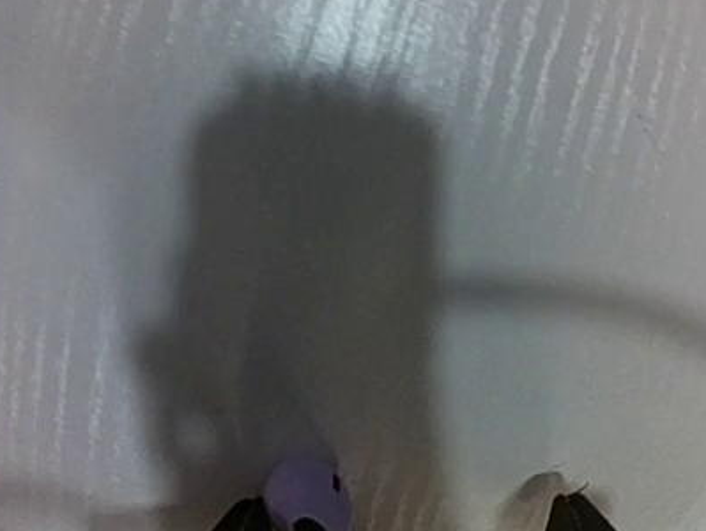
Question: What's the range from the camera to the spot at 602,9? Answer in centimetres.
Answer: 8.1 centimetres

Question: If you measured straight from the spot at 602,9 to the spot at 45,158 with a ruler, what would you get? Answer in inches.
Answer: 3.5 inches

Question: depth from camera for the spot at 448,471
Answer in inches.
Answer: 3.9 inches

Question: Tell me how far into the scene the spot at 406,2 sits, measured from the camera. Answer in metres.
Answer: 0.080 metres

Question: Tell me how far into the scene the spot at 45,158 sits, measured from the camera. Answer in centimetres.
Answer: 8.3 centimetres

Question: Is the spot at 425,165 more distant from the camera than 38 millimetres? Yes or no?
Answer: Yes

